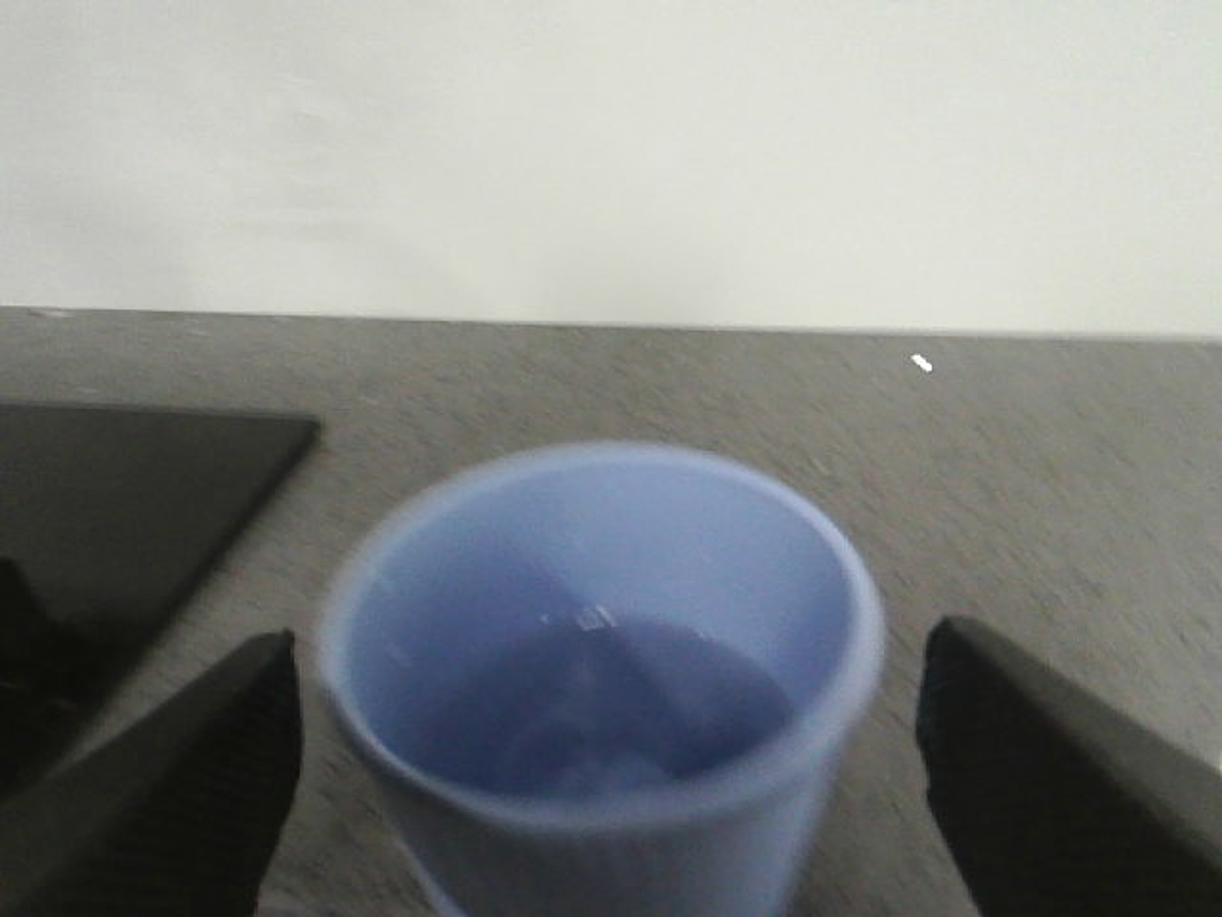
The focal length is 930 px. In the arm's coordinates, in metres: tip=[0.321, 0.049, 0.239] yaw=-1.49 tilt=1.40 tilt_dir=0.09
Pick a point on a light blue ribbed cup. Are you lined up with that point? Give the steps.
Light blue ribbed cup: at (621, 539)
Spot straight below the gripper: below the picture
Gap right in the picture ≈ -0.001 m
Gap up in the picture ≈ 0.061 m
Picture right, in the arm's axes = (cos(yaw), sin(yaw)) = (cos(-1.49), sin(-1.49)) = (0.081, -0.997)
Picture up, in the arm's axes = (-sin(yaw), cos(yaw)) = (0.997, 0.081)
Move = gap right × picture right + gap up × picture up = -0.001 × (0.081, -0.997) + 0.061 × (0.997, 0.081) = (0.061, 0.006) m
Target = tip + move = (0.321, 0.049) + (0.061, 0.006) = (0.382, 0.055) m
Distance to move = √(0.061² + 0.006²) = 0.061 m
Lined up (within 0.02 m)? 0.061 ≥ 0.02, so no
